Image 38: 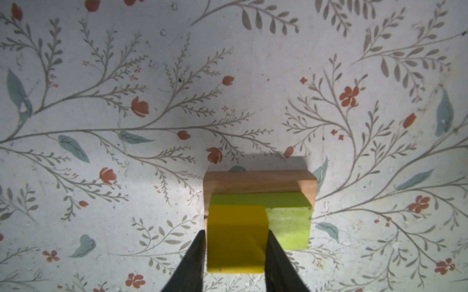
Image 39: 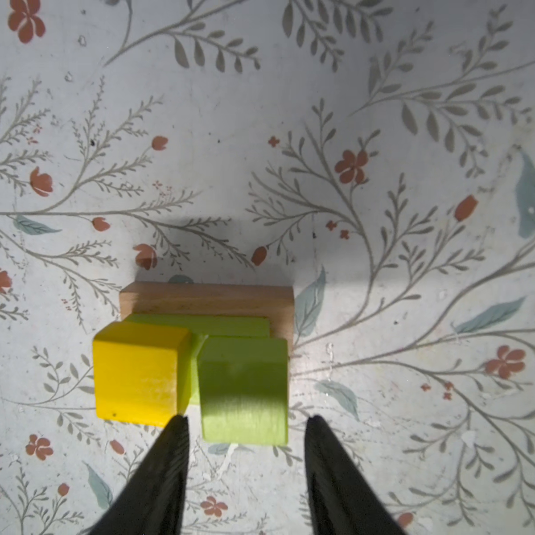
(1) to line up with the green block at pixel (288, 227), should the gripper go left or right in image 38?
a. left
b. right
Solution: b
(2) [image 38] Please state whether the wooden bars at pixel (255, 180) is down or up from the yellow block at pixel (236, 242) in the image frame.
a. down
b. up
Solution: b
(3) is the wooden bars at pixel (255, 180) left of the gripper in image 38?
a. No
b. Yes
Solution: a
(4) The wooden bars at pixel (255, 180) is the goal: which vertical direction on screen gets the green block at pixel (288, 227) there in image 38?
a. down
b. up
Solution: b
